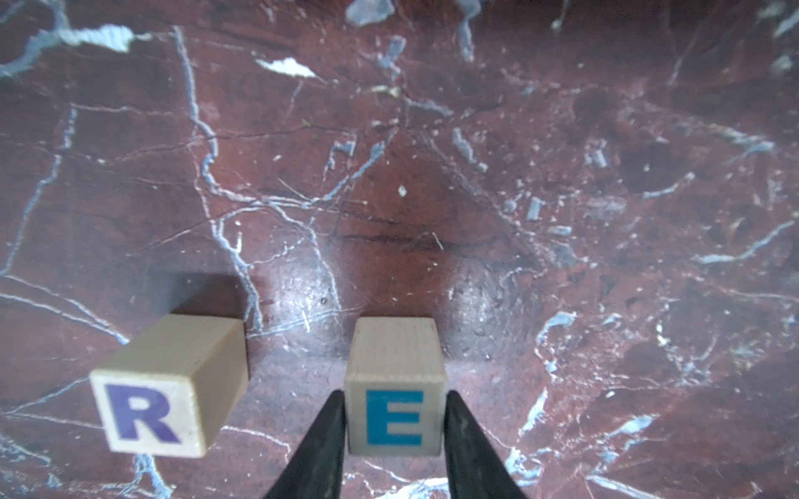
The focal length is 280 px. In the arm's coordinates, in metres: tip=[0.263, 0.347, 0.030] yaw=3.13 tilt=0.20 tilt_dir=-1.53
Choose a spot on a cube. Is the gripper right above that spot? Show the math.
Cube: pixel (170, 383)
Spot straight below the gripper: (395, 404)
Gap right in the picture ≈ -0.064 m
Gap up in the picture ≈ 0.017 m
Picture right, in the arm's axes = (cos(yaw), sin(yaw)) = (cos(3.13), sin(3.13)) = (-1.000, 0.012)
Picture up, in the arm's axes = (-sin(yaw), cos(yaw)) = (-0.012, -1.000)
Move = gap right × picture right + gap up × picture up = -0.064 × (-1.000, 0.012) + 0.017 × (-0.012, -1.000) = (0.064, -0.018) m
Target = tip + move = (0.263, 0.347) + (0.064, -0.018) = (0.327, 0.329) m
Distance to move = √(0.064² + (-0.018)²) = 0.066 m
Lined up (within 0.02 m)? 0.066 ≥ 0.02, so no
